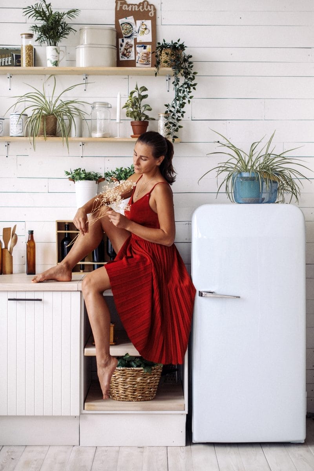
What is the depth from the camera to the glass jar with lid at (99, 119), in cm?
278.7
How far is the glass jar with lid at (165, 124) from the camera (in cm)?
276.8
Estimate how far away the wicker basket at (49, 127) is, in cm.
274.2
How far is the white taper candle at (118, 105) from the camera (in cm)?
270.9
